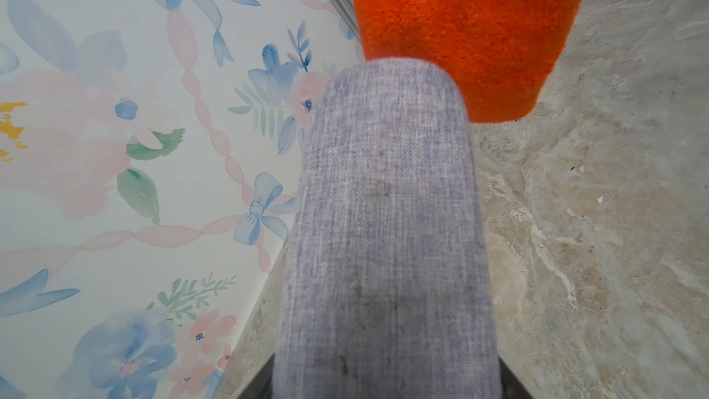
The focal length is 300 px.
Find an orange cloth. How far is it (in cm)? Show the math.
Position in the image: (477, 13)
Endpoints: (358, 24), (572, 24)
Apparent size = 572 − 358 = 214 px
True size ≈ 12.0 cm
Distance from the camera = focal length × true size / apparent size = 300 × 12.0 / 214 = 16.8 cm
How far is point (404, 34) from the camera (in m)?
0.179
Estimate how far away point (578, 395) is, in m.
0.255
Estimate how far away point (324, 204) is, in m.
0.085
